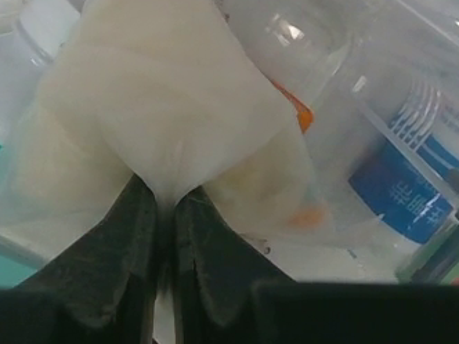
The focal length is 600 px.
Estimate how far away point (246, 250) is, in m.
0.093
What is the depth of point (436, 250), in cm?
24.4
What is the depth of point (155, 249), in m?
0.101
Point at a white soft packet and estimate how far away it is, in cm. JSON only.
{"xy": [156, 108], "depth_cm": 12.8}
